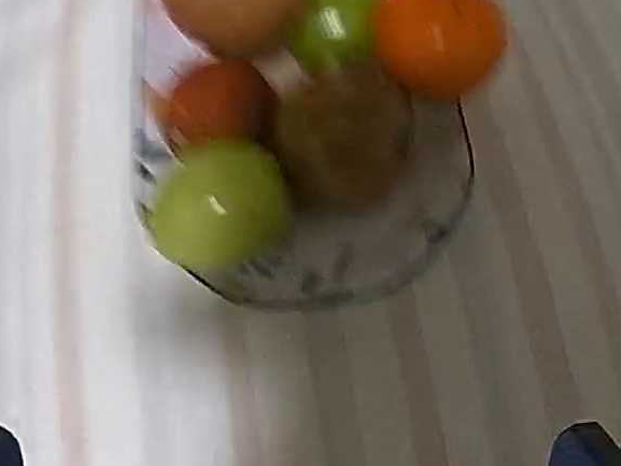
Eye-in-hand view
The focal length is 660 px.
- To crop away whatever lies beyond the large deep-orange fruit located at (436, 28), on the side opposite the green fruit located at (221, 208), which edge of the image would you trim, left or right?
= right
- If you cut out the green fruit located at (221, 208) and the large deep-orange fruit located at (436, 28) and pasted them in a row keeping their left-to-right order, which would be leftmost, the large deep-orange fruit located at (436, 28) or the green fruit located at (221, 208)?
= the green fruit
